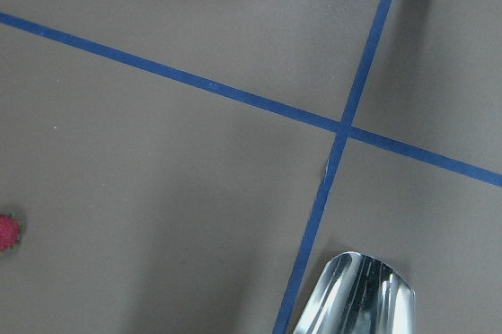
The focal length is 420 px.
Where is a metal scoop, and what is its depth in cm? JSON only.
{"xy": [360, 304], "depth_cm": 31.8}
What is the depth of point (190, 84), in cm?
36.8
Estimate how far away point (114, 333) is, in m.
0.339
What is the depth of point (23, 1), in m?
0.386
